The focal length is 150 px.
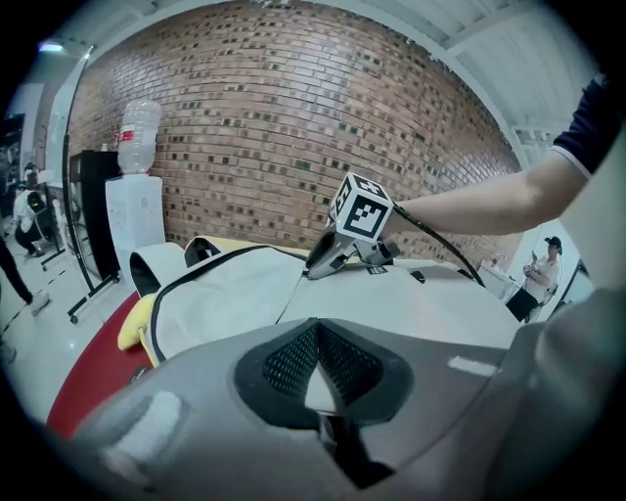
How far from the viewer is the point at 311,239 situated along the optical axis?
1.036 metres

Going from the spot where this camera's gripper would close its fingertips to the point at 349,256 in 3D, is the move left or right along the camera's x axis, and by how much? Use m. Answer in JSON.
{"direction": "right", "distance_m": 0.051}

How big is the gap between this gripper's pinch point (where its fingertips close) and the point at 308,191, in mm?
884

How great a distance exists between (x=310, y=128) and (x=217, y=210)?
30.97 inches

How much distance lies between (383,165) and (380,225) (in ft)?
3.002

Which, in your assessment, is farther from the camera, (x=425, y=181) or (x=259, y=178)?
(x=425, y=181)

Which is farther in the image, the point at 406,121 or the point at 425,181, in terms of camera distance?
the point at 425,181

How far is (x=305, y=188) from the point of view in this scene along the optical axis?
885 mm

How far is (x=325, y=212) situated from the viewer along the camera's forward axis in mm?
965

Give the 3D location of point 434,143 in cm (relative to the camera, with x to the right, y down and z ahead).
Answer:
(91.1, -79.4, 80.3)

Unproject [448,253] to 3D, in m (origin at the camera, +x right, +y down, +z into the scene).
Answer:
(1.422, 0.073, 1.267)

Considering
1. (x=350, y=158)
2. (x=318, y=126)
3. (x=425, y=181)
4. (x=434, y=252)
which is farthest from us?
(x=434, y=252)

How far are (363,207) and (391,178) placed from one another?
0.953 metres

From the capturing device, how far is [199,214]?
0.863m

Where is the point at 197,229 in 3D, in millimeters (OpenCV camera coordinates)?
(-859, -128, 904)

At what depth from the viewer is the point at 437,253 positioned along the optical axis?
1.241 metres

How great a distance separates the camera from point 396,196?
0.961 m

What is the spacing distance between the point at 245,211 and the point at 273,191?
233 mm

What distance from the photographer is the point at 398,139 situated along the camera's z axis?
0.791m

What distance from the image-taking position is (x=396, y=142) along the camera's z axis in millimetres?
800

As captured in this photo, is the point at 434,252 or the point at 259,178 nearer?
the point at 259,178

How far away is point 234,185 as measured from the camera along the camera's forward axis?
82.2cm

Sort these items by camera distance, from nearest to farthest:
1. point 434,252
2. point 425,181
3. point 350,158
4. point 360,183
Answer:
point 360,183 < point 350,158 < point 425,181 < point 434,252

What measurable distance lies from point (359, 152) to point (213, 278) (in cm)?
99.8

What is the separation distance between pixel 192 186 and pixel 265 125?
0.616m

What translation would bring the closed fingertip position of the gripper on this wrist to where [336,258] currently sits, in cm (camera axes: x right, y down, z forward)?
(3.0, -3.3, 14.7)
